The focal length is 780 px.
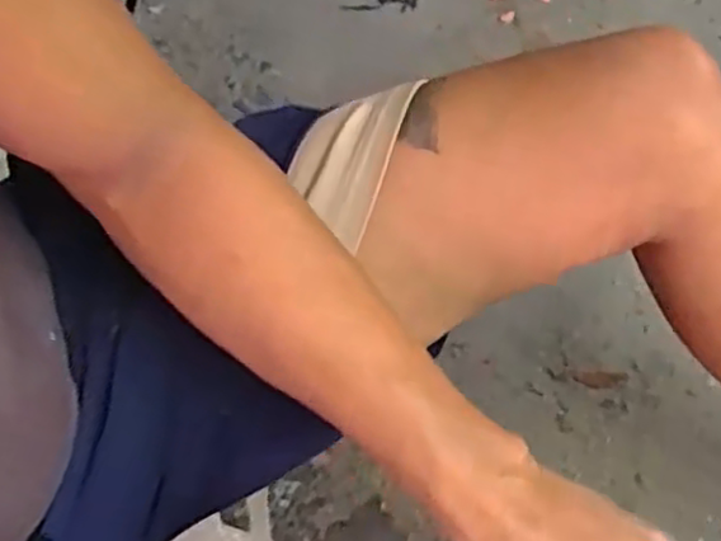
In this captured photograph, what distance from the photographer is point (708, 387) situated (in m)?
0.684

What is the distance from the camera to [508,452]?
1.251ft

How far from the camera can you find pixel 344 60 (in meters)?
0.897

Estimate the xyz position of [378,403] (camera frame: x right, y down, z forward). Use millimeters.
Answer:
(12, 60, 374)

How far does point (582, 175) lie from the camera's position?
40.7 centimetres

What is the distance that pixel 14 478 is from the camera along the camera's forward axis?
0.389 metres

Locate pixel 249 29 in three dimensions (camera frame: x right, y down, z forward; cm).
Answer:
(-11.6, -27.5, 93.2)

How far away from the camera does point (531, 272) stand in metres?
0.444

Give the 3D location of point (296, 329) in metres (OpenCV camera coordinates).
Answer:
(-0.025, 0.026, 0.382)

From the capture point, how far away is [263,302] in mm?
385

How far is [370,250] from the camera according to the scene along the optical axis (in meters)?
0.453

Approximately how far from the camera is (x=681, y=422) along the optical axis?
2.209 feet
